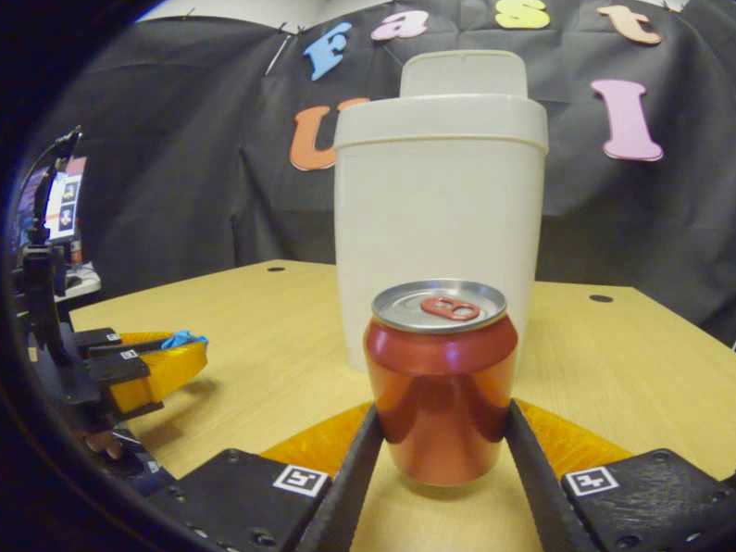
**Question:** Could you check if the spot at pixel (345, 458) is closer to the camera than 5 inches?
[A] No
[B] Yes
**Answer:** [B]

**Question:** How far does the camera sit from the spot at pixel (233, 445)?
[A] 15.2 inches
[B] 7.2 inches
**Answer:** [B]

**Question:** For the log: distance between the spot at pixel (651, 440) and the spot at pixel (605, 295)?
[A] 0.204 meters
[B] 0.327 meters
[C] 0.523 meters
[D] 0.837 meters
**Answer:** [C]

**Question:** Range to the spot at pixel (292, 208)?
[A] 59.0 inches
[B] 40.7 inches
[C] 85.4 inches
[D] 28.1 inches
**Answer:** [B]

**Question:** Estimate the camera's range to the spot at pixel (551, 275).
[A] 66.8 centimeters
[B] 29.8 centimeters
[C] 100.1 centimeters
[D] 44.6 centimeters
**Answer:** [A]

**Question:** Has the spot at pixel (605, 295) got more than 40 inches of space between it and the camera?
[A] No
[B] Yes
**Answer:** [A]

